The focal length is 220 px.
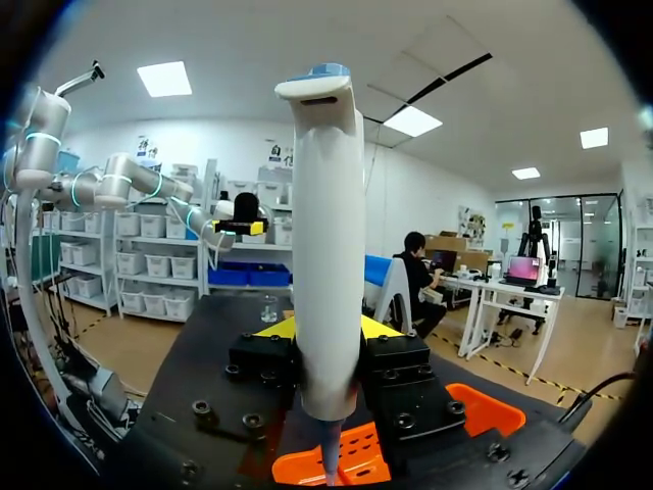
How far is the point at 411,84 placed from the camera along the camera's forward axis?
5.339 ft

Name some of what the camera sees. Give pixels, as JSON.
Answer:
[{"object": "pipette", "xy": [327, 234]}, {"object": "orange bin", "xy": [480, 408]}]

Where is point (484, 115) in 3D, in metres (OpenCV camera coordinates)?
(1.858, -1.491, 1.792)

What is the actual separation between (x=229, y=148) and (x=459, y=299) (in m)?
4.106

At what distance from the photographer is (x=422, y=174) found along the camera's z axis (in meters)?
3.578

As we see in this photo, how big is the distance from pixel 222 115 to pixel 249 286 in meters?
2.255

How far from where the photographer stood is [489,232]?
4519 mm

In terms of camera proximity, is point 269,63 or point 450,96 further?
point 450,96

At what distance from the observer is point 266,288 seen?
2061 mm

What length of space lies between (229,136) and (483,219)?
219.50 inches

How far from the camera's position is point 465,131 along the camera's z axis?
2.285m

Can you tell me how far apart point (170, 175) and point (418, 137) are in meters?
3.306

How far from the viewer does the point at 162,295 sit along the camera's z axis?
5.665 ft

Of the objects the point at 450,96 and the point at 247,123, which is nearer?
the point at 450,96

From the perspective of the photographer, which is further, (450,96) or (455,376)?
(450,96)

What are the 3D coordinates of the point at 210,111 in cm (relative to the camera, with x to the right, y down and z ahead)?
(-157.5, -166.7, 214.0)

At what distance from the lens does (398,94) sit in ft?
6.078

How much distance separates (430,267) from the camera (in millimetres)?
2334
